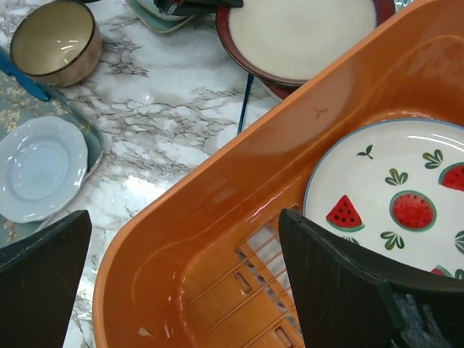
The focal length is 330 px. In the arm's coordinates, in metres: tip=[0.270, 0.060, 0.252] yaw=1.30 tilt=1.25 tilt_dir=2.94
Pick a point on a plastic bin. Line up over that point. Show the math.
Plastic bin: at (193, 298)
Spot straight below the gripper: (233, 267)
Offset right in the image ≈ -0.044 m
Offset up in the image ≈ -0.030 m
Image right, in the arm's axes = (cos(yaw), sin(yaw)) = (cos(1.30), sin(1.30)) = (0.267, 0.964)
Image up, in the arm's axes = (-sin(yaw), cos(yaw)) = (-0.964, 0.267)
Move = offset right × image right + offset up × image up = -0.044 × (0.267, 0.964) + (-0.030) × (-0.964, 0.267) = (0.017, -0.050) m
Goal = tip + move = (0.270, 0.060) + (0.017, -0.050) = (0.287, 0.010) m
Distance to move = √(0.017² + (-0.050)²) = 0.053 m
Already lined up (within 0.02 m)? 0.053 ≥ 0.02, so no
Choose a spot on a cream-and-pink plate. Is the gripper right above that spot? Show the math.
Cream-and-pink plate: at (386, 188)
Spot straight below the gripper: (233, 267)
Offset right in the image ≈ 0.156 m
Offset up in the image ≈ 0.068 m
Image right, in the arm's axes = (cos(yaw), sin(yaw)) = (cos(1.30), sin(1.30)) = (0.267, 0.964)
Image up, in the arm's axes = (-sin(yaw), cos(yaw)) = (-0.964, 0.267)
Move = offset right × image right + offset up × image up = 0.156 × (0.267, 0.964) + 0.068 × (-0.964, 0.267) = (-0.024, 0.169) m
Goal = tip + move = (0.270, 0.060) + (-0.024, 0.169) = (0.246, 0.229) m
Distance to move = √((-0.024)² + 0.169²) = 0.171 m
Lined up (within 0.02 m)? 0.171 ≥ 0.02, so no
